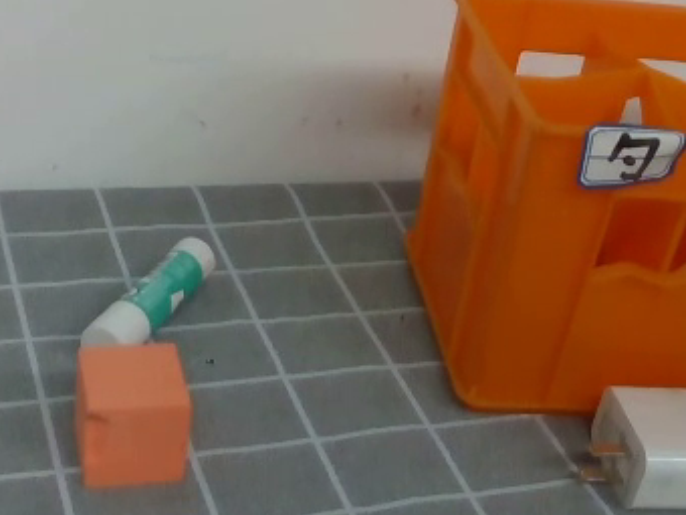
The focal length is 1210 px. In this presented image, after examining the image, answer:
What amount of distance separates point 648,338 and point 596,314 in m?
0.027

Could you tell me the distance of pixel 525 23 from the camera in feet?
1.839

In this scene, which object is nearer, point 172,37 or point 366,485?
point 366,485

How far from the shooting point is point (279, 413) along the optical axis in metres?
0.494

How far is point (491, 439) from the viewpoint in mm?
496

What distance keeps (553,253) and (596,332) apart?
44 millimetres

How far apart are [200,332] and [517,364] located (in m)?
0.140

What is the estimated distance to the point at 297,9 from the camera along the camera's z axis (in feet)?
2.013

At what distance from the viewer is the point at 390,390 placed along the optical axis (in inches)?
20.34

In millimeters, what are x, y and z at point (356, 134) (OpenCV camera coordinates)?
(7, -67, 662)

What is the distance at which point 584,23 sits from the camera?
56.3 centimetres

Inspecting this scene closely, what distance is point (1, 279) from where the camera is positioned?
0.552 m

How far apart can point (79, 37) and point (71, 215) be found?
8.7 centimetres

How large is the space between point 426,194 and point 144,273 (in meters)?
0.138

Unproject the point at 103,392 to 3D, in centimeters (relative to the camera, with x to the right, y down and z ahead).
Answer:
(-8.6, 4.9, 43.4)

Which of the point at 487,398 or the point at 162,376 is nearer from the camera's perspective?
the point at 162,376

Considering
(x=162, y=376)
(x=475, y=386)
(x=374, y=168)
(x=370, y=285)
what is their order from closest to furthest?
(x=162, y=376)
(x=475, y=386)
(x=370, y=285)
(x=374, y=168)

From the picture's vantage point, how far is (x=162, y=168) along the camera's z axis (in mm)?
640

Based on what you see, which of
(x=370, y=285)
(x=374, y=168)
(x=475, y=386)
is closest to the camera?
(x=475, y=386)

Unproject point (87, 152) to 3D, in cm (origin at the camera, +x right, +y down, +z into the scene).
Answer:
(-13.0, -5.4, 62.3)

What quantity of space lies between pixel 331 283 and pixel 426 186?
6.4 centimetres

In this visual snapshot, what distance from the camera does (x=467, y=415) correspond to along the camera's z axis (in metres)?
0.507

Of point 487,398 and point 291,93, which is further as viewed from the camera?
point 291,93
